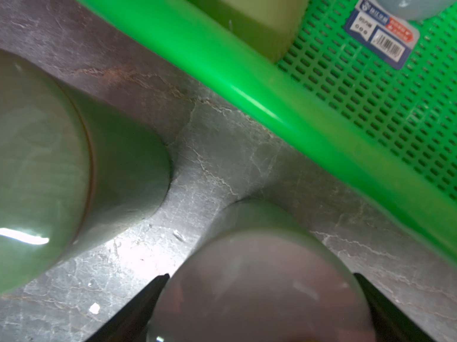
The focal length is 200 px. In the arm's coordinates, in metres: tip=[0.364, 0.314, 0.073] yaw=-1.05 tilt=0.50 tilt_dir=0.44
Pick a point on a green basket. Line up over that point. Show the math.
Green basket: pixel (282, 101)
Going straight down, the gripper lands at: (256, 287)
Offset right in the picture ≈ 0.005 m
Offset up in the picture ≈ 0.067 m
Picture right, in the arm's axes = (cos(yaw), sin(yaw)) = (cos(-1.05), sin(-1.05)) = (0.498, -0.867)
Picture up, in the arm's axes = (-sin(yaw), cos(yaw)) = (0.867, 0.498)
Move = offset right * picture right + offset up * picture up = 0.005 * (0.498, -0.867) + 0.067 * (0.867, 0.498) = (0.061, 0.029) m
Goal = tip + move = (0.364, 0.314) + (0.061, 0.029) = (0.425, 0.343) m
Length of the move = sqrt(0.061^2 + 0.029^2) = 0.068 m
Lined up before moving (within 0.02 m)? 0.068 >= 0.02, so no
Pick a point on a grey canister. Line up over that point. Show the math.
Grey canister: pixel (260, 291)
Going straight down, the gripper lands at: (256, 287)
Offset right in the picture ≈ 0.000 m
Offset up in the picture ≈ 0.015 m (measured in the arm's xy plane; from this camera angle, the point appears below the landing spot)
Picture right, in the arm's axes = (cos(yaw), sin(yaw)) = (cos(-1.05), sin(-1.05)) = (0.498, -0.867)
Picture up, in the arm's axes = (-sin(yaw), cos(yaw)) = (0.867, 0.498)
Move = offset right * picture right + offset up * picture up = 0.000 * (0.498, -0.867) + 0.015 * (0.867, 0.498) = (0.013, 0.007) m
Goal = tip + move = (0.364, 0.314) + (0.013, 0.007) = (0.377, 0.321) m
Length of the move = sqrt(0.013^2 + 0.007^2) = 0.015 m
Lined up before moving (within 0.02 m)? 0.015 < 0.02, so yes
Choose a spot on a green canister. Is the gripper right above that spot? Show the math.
Green canister: pixel (30, 172)
Going straight down, the gripper lands at: (256, 287)
Offset right in the picture ≈ -0.070 m
Offset up in the picture ≈ 0.049 m
Picture right, in the arm's axes = (cos(yaw), sin(yaw)) = (cos(-1.05), sin(-1.05)) = (0.498, -0.867)
Picture up, in the arm's axes = (-sin(yaw), cos(yaw)) = (0.867, 0.498)
Move = offset right * picture right + offset up * picture up = -0.070 * (0.498, -0.867) + 0.049 * (0.867, 0.498) = (0.008, 0.085) m
Goal = tip + move = (0.364, 0.314) + (0.008, 0.085) = (0.372, 0.399) m
Length of the move = sqrt(0.008^2 + 0.085^2) = 0.085 m
Lined up (within 0.02 m)? 0.085 >= 0.02, so no
